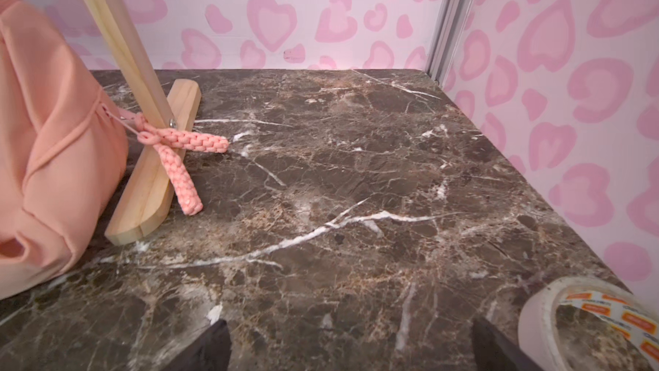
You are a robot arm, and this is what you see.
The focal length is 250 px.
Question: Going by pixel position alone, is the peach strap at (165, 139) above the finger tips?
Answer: Yes.

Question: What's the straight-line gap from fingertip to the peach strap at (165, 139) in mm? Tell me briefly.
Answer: The Euclidean distance from the gripper fingertips to the peach strap at (165, 139) is 230 mm.

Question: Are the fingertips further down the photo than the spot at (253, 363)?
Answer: No.

